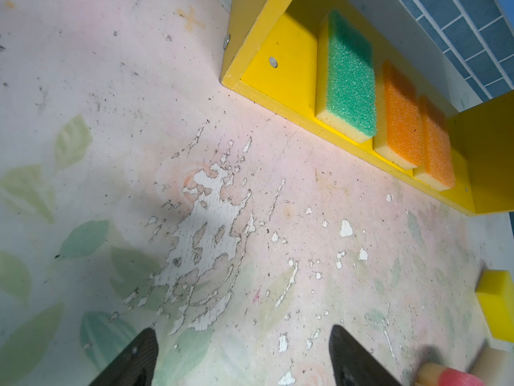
If the items were numbered upward starting from the bottom of the picture, which of the green-topped sponge at (346, 78) or the orange-topped sponge at (398, 140) gets the smaller number?
Answer:
the orange-topped sponge
Which half, bottom or top, does the green-topped sponge at (346, 78) occupy after the frame is given a three-quarter turn anticlockwise?
Answer:
bottom
